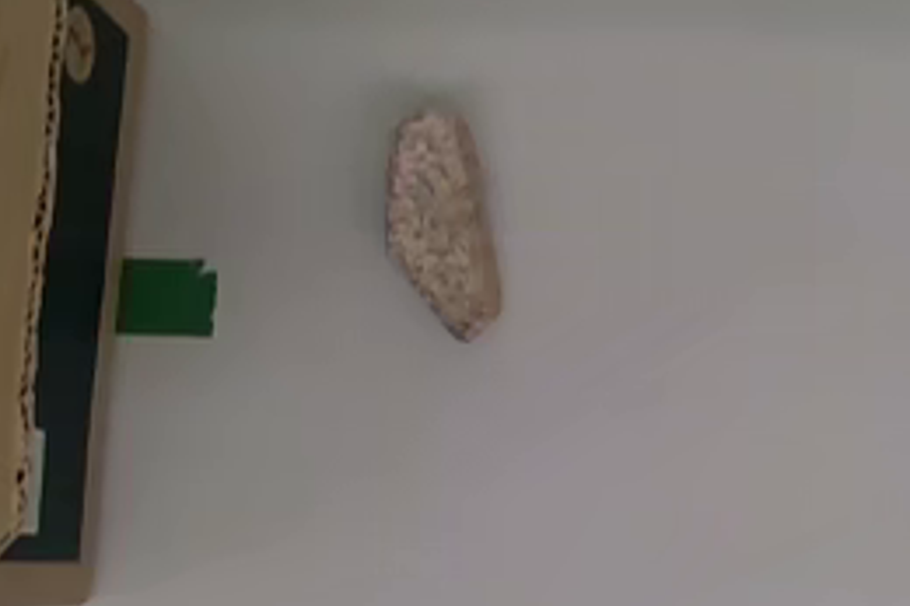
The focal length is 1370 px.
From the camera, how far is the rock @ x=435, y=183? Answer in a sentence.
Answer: The distance between the lens and the rock @ x=435, y=183 is 40.7 cm.
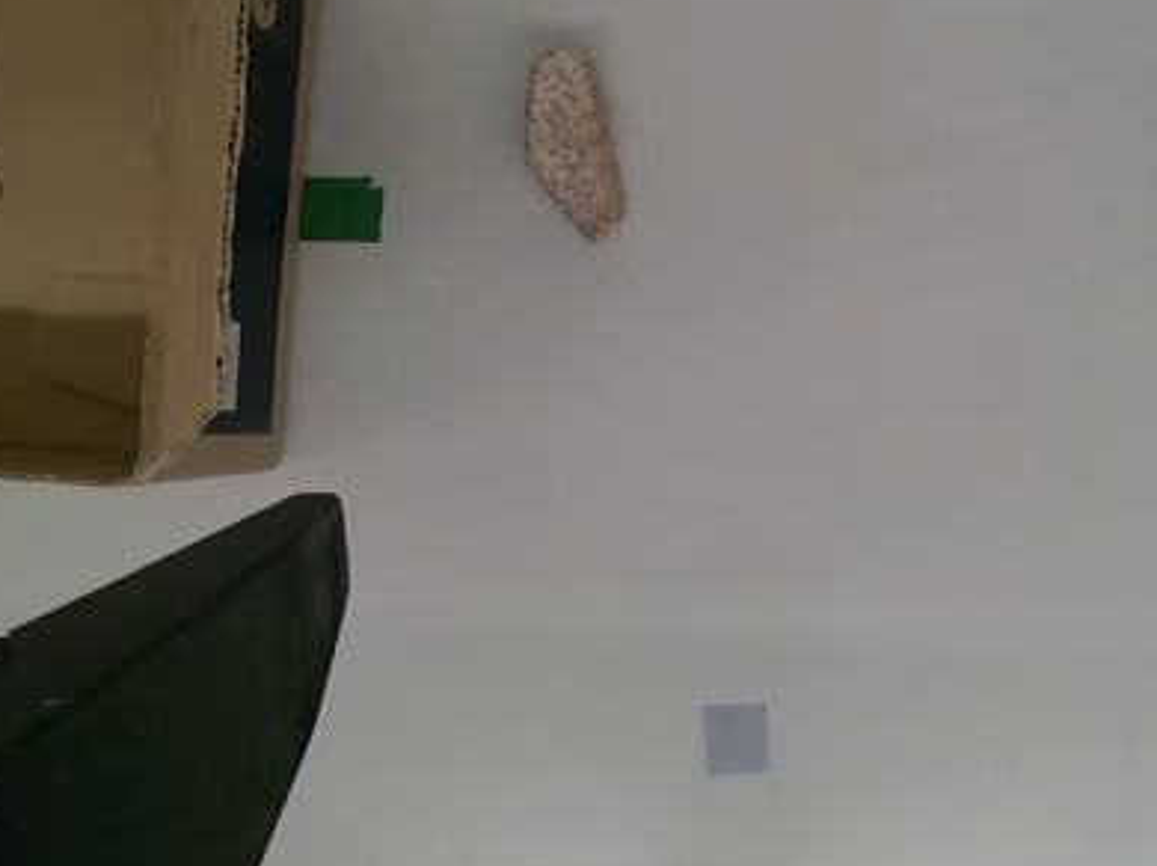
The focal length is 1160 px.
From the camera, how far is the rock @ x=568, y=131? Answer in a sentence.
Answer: The distance between the lens and the rock @ x=568, y=131 is 40.9 cm.
